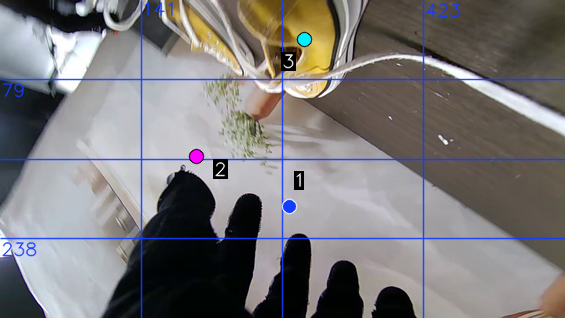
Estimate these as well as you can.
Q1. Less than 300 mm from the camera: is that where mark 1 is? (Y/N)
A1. N

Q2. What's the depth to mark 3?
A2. 130 mm

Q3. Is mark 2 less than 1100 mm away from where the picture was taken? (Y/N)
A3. Y

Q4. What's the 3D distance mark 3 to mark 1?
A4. 426 mm

